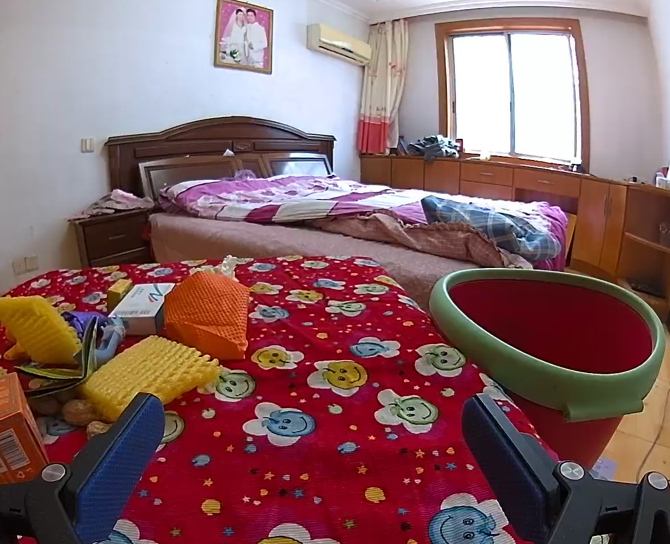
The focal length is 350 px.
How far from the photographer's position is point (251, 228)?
1367 millimetres

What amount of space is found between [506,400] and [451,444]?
0.055m

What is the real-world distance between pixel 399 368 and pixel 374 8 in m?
4.154

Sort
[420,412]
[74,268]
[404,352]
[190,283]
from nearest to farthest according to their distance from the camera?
[420,412] → [404,352] → [190,283] → [74,268]

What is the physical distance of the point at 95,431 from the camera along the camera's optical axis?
140mm

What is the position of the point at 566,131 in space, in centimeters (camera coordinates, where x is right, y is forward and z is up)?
(221.0, 265.6, 136.7)

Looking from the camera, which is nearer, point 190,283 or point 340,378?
point 340,378

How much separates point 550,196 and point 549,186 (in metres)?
0.087

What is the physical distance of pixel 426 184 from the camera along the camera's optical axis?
10.820ft

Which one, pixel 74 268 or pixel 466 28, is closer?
pixel 74 268

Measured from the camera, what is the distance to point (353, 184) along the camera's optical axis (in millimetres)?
2884

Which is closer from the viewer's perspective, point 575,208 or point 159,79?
point 159,79

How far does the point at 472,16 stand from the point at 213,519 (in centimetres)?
424.8

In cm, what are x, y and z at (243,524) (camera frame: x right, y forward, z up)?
(-3.7, 11.6, -10.5)

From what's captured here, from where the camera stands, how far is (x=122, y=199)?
1.778 m

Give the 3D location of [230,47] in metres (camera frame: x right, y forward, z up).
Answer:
(-0.792, 2.297, 1.788)

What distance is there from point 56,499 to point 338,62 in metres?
3.859

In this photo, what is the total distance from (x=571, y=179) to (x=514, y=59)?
145.0cm

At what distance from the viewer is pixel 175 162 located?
212.6cm

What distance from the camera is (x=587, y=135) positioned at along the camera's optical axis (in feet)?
8.029

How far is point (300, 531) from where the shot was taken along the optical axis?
11.4cm

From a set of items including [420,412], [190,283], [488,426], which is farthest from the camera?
[190,283]

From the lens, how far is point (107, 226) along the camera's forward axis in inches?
64.98
